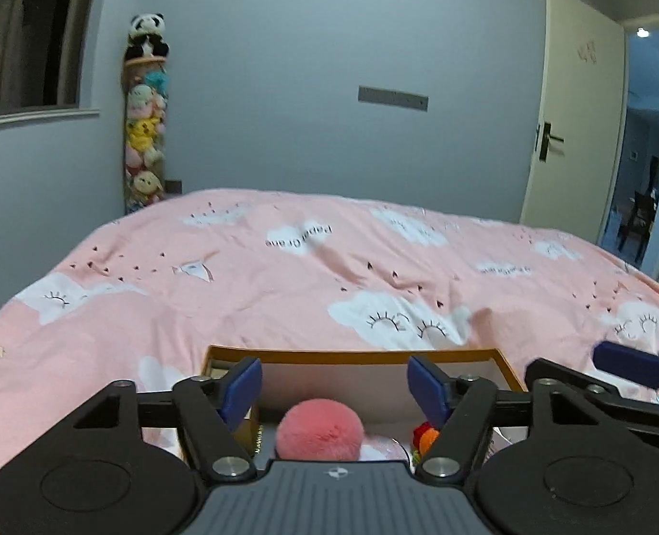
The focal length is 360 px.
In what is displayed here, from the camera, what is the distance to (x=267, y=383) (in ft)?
1.048

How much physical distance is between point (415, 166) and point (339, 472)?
6.773 feet

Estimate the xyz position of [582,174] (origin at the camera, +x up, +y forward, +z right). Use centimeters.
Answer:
(61.8, 185.7, 162.8)

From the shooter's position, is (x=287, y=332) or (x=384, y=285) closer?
(x=287, y=332)

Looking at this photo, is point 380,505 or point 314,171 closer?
point 380,505

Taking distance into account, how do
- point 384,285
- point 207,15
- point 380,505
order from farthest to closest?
point 207,15, point 384,285, point 380,505

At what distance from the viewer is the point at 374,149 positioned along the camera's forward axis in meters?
1.951

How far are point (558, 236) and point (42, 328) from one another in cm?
145.0

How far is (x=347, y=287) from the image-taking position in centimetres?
58.7

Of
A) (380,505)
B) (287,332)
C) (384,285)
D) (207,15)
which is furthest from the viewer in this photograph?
(207,15)

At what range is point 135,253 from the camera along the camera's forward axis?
2.243 feet

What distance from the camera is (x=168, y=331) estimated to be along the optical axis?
0.413 metres

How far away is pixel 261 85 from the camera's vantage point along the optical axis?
72.95 inches

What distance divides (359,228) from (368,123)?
1.253 m

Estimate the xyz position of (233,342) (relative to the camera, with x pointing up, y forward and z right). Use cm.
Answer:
(-9.2, 43.2, -12.0)

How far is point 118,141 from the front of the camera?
67.53 inches

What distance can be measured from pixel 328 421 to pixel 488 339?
29.3 cm

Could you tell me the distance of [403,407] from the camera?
1.162 feet

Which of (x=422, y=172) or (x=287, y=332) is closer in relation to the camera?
(x=287, y=332)

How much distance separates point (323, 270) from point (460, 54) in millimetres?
1762

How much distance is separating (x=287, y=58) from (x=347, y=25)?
0.391 metres

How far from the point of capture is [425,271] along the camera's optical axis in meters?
0.714

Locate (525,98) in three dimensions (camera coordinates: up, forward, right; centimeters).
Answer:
(102.8, 176.4, 116.9)
